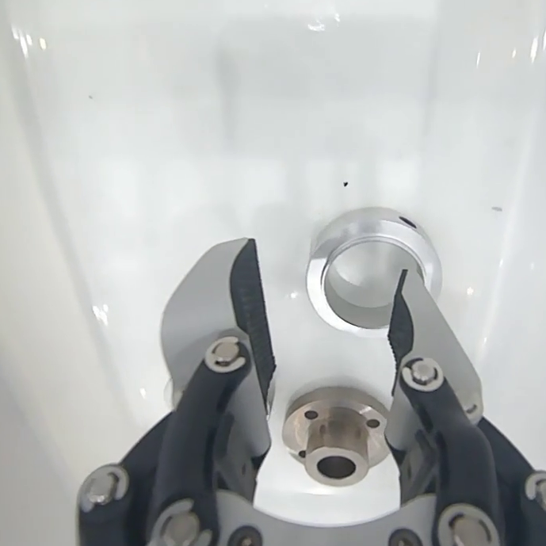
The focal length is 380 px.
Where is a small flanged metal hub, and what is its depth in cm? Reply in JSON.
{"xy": [335, 438], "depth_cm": 17.0}
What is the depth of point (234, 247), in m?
0.116
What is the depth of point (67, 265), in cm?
15.8
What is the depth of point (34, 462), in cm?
21.0
